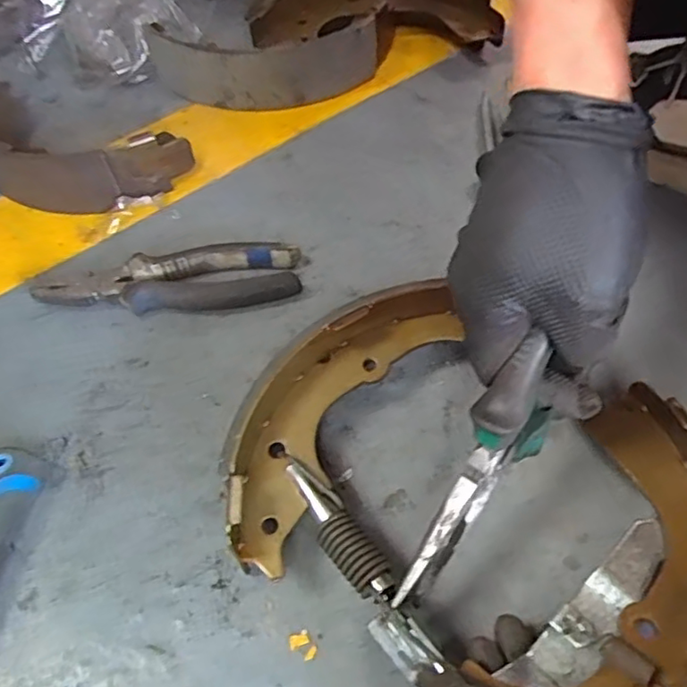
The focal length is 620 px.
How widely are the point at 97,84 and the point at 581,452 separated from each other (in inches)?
21.77

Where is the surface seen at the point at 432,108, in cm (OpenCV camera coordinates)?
(8.3, -21.9, 57.4)

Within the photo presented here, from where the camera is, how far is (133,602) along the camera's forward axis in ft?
1.083

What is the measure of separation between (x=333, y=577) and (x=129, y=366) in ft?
0.647

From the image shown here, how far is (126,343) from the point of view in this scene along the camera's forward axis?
0.429 meters

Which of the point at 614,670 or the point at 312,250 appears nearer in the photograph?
the point at 614,670

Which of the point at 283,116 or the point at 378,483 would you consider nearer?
the point at 378,483

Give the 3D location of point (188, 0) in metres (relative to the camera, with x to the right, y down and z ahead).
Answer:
(-0.158, -0.349, 0.627)

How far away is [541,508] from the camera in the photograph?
349 mm

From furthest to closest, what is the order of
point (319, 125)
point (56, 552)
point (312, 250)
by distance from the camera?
point (319, 125)
point (312, 250)
point (56, 552)

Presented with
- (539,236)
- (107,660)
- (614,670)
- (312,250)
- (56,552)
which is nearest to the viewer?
(539,236)

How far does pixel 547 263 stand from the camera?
0.226 m

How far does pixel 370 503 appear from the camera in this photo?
355 millimetres

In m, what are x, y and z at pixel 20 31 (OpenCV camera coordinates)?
(-0.329, -0.317, 0.628)

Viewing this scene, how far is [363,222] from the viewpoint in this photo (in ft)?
1.602

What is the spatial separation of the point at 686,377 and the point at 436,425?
0.162 m

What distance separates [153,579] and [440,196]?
1.145 ft

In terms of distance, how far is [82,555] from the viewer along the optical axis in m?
0.345

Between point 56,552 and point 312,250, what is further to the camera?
point 312,250

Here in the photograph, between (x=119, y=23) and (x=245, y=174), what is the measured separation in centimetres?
28.6

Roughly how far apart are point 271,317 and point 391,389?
100mm

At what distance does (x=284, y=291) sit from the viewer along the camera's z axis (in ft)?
1.458

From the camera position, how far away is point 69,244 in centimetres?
48.3
